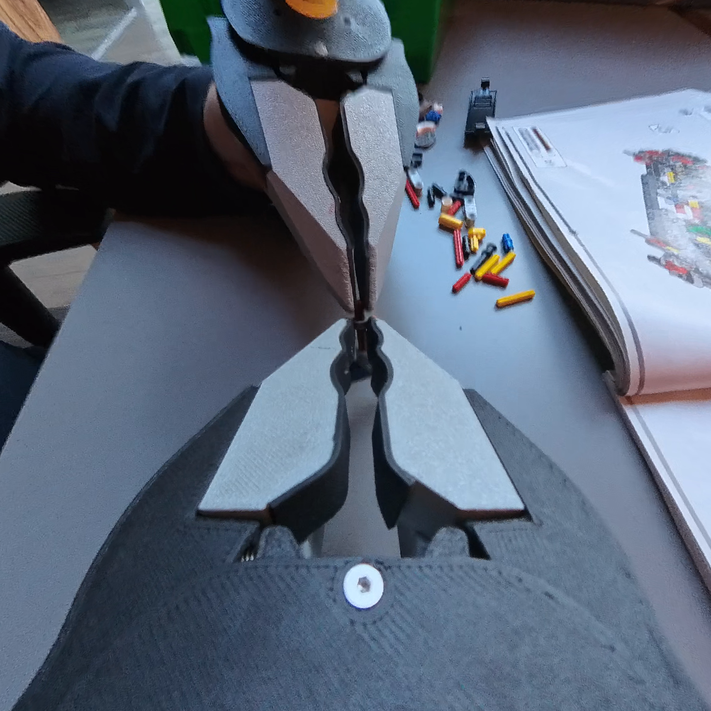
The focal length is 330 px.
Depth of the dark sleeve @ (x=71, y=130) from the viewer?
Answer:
About 247 mm.
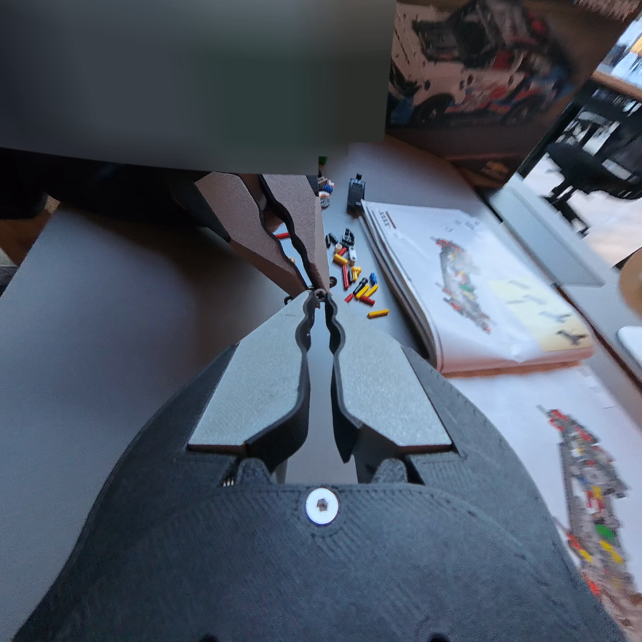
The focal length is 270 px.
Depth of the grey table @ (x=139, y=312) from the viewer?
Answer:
About 216 mm.
